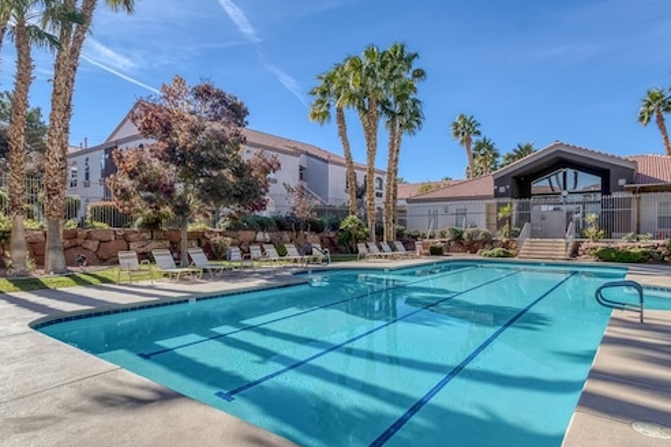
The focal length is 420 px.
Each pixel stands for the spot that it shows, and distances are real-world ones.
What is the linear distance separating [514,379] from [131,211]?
46.9 ft

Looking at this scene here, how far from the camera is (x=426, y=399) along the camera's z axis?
200 inches

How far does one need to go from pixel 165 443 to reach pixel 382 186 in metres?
38.7

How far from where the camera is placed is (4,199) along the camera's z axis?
1647cm

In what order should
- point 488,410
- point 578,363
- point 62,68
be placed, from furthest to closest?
point 62,68 → point 578,363 → point 488,410

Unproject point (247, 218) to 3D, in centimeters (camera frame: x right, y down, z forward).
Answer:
(-447, -23, 2157)

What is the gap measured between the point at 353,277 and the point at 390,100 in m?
12.6

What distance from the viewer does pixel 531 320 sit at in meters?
9.13

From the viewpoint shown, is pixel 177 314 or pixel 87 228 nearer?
pixel 177 314

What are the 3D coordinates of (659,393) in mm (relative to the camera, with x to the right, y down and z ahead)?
(3129, 1640, 3866)

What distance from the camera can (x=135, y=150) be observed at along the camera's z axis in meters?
15.3

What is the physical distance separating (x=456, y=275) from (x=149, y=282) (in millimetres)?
11568

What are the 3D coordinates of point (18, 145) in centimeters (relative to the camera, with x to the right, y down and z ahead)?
(-940, -232, 1284)

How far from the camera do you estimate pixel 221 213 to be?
822 inches

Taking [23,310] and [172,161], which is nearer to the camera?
[23,310]

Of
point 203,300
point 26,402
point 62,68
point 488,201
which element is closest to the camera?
point 26,402

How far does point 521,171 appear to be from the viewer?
26.1 metres

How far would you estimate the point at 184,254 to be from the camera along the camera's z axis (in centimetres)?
1576

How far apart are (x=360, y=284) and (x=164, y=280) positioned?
6445 mm

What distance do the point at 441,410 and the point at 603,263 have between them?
18.0 meters

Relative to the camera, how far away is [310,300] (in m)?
11.5

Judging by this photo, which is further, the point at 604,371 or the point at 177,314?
the point at 177,314

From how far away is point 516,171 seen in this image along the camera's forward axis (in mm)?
26213
